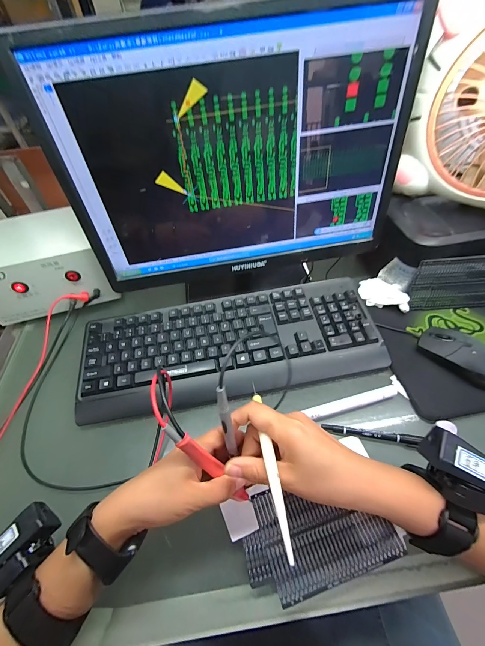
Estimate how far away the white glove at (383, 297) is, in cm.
48.1
